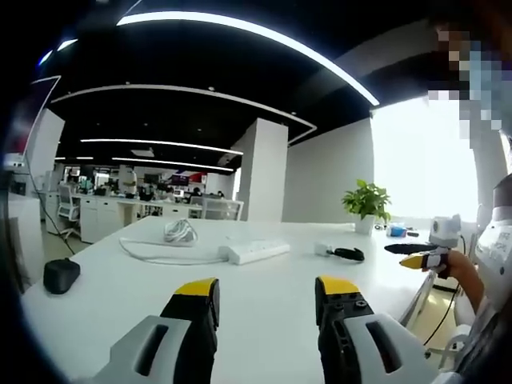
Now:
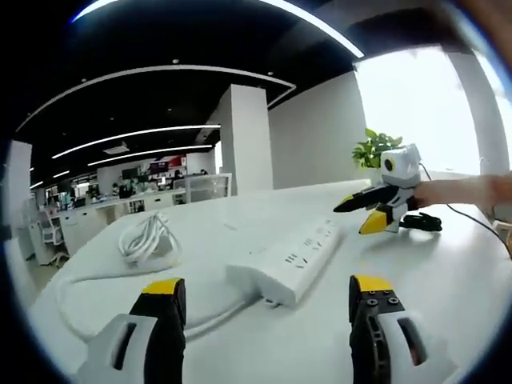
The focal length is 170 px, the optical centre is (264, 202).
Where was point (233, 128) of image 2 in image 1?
[253, 158]
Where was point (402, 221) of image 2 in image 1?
[333, 251]
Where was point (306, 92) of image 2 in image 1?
[325, 134]
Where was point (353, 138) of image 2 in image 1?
hidden
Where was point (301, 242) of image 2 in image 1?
[254, 245]
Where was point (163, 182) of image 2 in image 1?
[181, 195]
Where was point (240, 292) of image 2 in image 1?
[221, 258]
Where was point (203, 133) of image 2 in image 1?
[226, 156]
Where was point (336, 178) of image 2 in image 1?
[340, 219]
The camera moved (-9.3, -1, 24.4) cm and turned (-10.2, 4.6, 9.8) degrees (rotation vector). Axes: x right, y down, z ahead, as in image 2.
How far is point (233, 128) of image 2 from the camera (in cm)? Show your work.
Match in image 1: (253, 158)
Lens distortion: too large to triangulate
Depth ~ 254.8 cm
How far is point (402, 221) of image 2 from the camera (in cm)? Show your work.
Match in image 1: (333, 251)
Lens distortion: too large to triangulate
Depth ~ 26.2 cm
